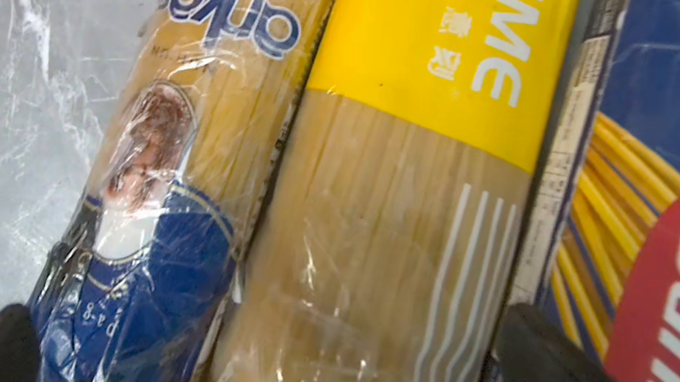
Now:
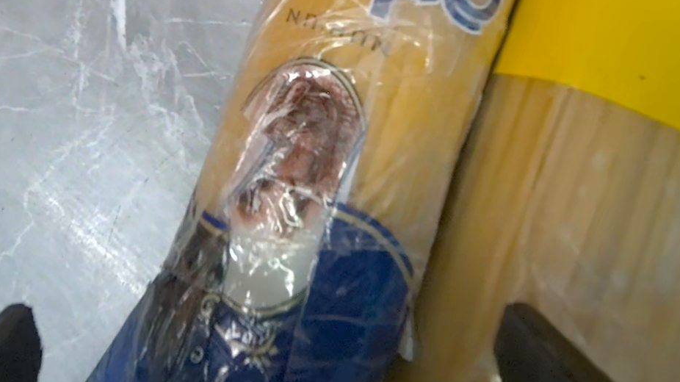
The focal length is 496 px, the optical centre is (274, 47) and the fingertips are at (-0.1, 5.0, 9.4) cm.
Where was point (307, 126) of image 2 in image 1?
[157, 127]
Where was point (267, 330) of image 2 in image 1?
[121, 272]
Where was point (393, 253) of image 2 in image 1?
[215, 215]
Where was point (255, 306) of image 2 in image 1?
[114, 257]
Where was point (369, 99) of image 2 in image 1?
[199, 106]
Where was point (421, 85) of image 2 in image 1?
[236, 96]
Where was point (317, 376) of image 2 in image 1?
[155, 304]
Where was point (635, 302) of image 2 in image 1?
[376, 243]
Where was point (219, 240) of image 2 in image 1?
[94, 213]
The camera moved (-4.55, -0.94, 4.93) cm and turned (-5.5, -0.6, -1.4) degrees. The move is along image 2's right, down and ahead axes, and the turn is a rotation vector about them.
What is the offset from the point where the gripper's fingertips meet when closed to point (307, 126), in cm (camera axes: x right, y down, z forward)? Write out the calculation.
In image 1: (157, 127)
Lens distortion: small
With the camera's turn undone = (157, 127) rotated by (5.5, 0.6, 1.4) degrees = (162, 76)
Parallax in x = 162 - 307 = -145 px
Pixels from centre = 162 - 274 = -112 px
Depth = (focal length × move right - pixels from centre × move ahead) / parallax = (496 × (-4.55) - (-112) × 4.93) / (-145) = (-2256.8 - (-552.16)) / (-145) = -1704.64 / (-145) = 11.8 cm
Right of the camera = (x - centre x) × depth / focal length = (307 - 274) × 11.8 / 496 = 0.8 cm
Down from the camera = (y - centre y) × depth / focal length = (126 - 47) × 11.8 / 496 = 1.9 cm
From the fingertips = (right, down, depth) - fingertips = (0.8, 1.9, 11.8) - (-0.1, 5.0, 9.4) = (0.9, -3.1, 2.4) cm
Is that point where the fingertips would close? no
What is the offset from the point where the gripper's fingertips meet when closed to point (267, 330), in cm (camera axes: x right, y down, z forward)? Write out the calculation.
In image 1: (121, 272)
Lens distortion: small
With the camera's turn undone = (121, 272) rotated by (5.5, 0.6, 1.4) degrees = (128, 213)
Parallax in x = 128 - 267 = -139 px
Pixels from centre = 128 - 274 = -146 px
Depth = (focal length × move right - pixels from centre × move ahead) / parallax = (496 × (-4.55) - (-146) × 4.93) / (-139) = (-2256.8 - (-719.78)) / (-139) = -1537.02 / (-139) = 11.1 cm
Right of the camera ≈ -0.1 cm
Down from the camera ≈ 5.9 cm
From the fingertips = (right, down, depth) - fingertips = (-0.1, 5.9, 11.1) - (-0.1, 5.0, 9.4) = (0.0, 0.9, 1.7) cm
Is that point where the fingertips would close? maybe
